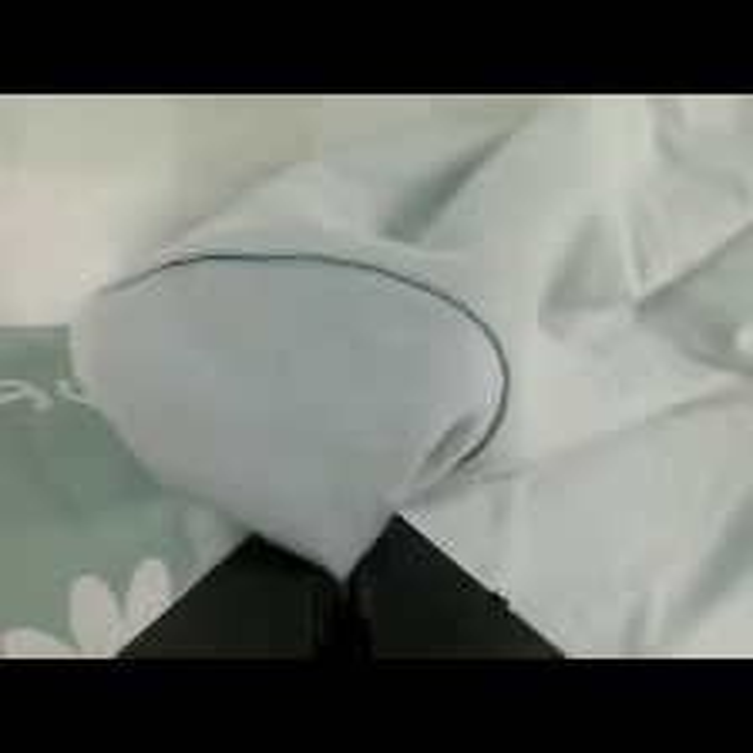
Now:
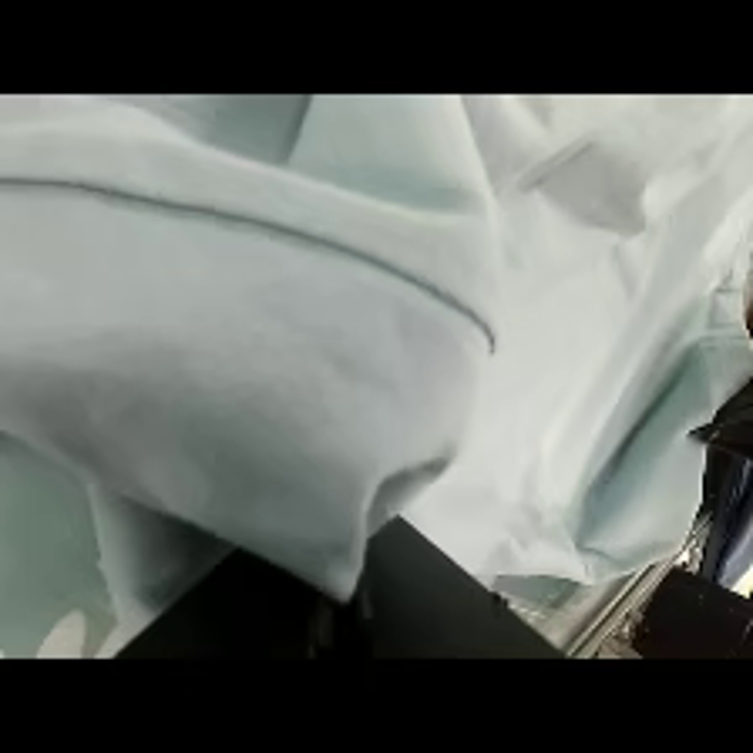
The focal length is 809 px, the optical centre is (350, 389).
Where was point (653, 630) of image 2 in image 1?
out of view
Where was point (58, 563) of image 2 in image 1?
[206, 514]
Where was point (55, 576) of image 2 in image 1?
[203, 525]
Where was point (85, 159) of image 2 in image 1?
[255, 237]
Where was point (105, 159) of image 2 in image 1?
[268, 239]
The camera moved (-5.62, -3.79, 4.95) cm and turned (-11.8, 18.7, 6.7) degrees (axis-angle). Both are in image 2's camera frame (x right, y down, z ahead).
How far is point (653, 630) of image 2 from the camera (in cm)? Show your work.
Match in image 1: out of view, so can't triangulate
Depth by eye ≈ 64.7 cm
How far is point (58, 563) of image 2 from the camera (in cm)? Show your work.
Match in image 1: (206, 514)
Lens distortion: small
Without the rotation = (206, 514) rotated by (11.8, -18.7, -6.7) degrees = (-83, 384)
Shift in y = 384 - 563 = -179 px
Pixels from centre = 384 - 389 = -5 px
Depth = (focal length * move down - pixels from centre * move ahead) / shift = (809 * (-3.79) - (-5) * 4.95) / (-179) = (-3066.11 - (-24.75)) / (-179) = -3041.36 / (-179) = 17.0 cm
